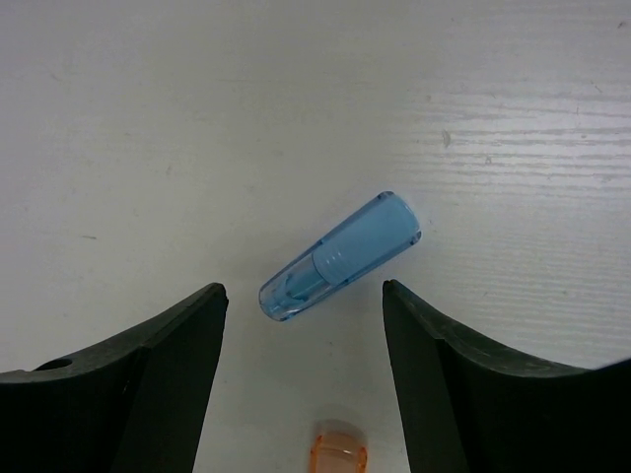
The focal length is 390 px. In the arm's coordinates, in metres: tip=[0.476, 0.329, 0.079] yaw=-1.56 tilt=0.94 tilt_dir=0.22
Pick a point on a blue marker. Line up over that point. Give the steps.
Blue marker: pixel (382, 229)
Spot straight below the gripper: (324, 283)
Offset right in the picture ≈ 0.026 m
Offset up in the picture ≈ 0.024 m
Picture right, in the arm's axes = (cos(yaw), sin(yaw)) = (cos(-1.56), sin(-1.56)) = (0.011, -1.000)
Picture up, in the arm's axes = (-sin(yaw), cos(yaw)) = (1.000, 0.011)
Move = offset right · picture right + offset up · picture up = 0.026 · (0.011, -1.000) + 0.024 · (1.000, 0.011) = (0.024, -0.026) m
Target = tip + move = (0.476, 0.329) + (0.024, -0.026) = (0.500, 0.303) m
Length of the move = √(0.024² + (-0.026)²) = 0.035 m
Already lined up (within 0.02 m)? 0.035 ≥ 0.02, so no
